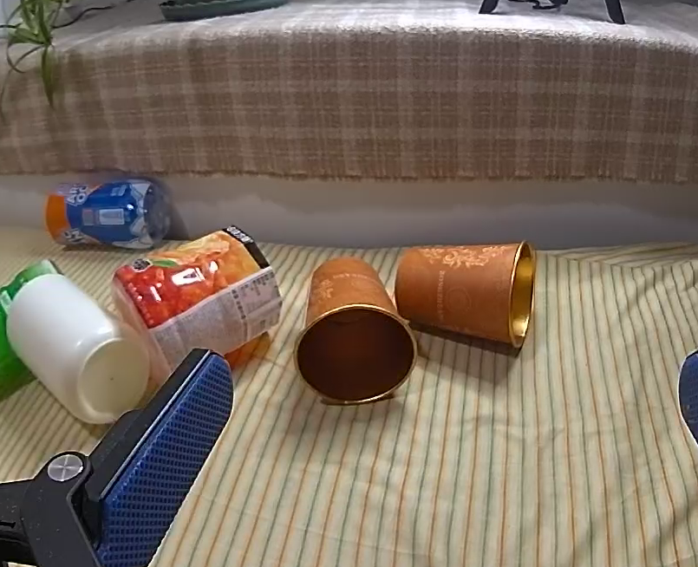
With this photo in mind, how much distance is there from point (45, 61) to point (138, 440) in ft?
1.619

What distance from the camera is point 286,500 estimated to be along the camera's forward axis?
0.278 metres

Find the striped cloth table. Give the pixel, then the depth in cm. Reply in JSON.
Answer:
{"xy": [467, 532], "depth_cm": 25.0}

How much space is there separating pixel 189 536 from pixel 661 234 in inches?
17.99

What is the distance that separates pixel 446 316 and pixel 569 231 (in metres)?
0.180

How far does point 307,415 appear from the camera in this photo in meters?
0.327

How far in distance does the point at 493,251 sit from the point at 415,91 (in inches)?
5.95

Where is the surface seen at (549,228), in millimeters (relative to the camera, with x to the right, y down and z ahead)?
(178, -47, 452)

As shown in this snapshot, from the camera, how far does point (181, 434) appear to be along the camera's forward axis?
97 mm

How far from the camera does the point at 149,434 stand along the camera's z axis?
90 millimetres

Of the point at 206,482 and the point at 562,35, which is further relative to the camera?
the point at 562,35

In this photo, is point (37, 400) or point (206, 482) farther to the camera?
point (37, 400)

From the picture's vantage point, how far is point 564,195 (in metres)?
0.432

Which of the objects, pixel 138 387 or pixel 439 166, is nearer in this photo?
pixel 138 387

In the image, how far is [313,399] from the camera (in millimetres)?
338

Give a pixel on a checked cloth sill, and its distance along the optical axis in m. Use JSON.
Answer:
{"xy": [363, 90], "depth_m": 0.407}

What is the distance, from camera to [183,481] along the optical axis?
96 mm

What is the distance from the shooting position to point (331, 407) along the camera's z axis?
0.332 metres

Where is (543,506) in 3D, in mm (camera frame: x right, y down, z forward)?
(96, 122, 253)
